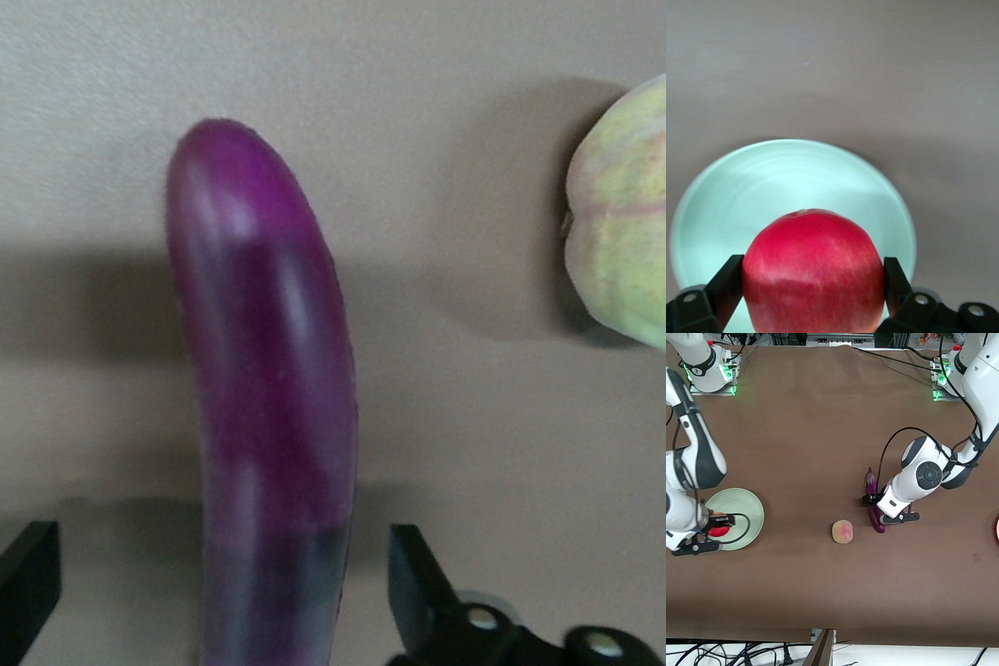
Getting the fingertips onto the eggplant at x=264, y=407 requires moving 1 centimetre right, 5 centimetres up and 4 centimetres back.
